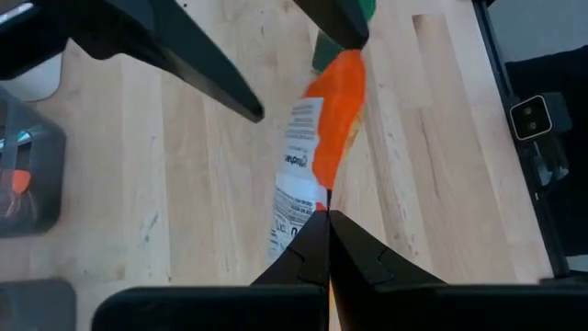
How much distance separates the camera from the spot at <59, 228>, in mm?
311 mm
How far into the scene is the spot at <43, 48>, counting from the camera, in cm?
11.7 cm
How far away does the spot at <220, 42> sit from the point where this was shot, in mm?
370 mm
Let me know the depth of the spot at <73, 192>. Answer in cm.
32.0 cm
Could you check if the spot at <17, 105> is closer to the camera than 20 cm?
no
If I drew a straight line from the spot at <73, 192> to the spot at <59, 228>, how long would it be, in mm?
39 mm
